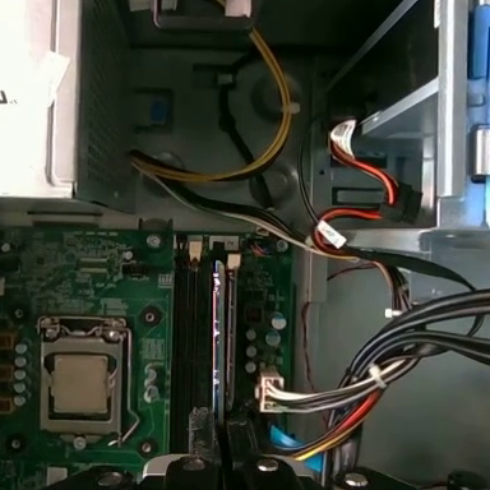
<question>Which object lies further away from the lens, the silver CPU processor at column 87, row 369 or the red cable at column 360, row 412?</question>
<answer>the silver CPU processor</answer>
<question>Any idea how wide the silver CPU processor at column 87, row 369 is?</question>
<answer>1.9 in</answer>
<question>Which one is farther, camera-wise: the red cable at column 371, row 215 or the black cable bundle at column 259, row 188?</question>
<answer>the black cable bundle</answer>
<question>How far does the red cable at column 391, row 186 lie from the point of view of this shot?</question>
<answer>8.4 in</answer>
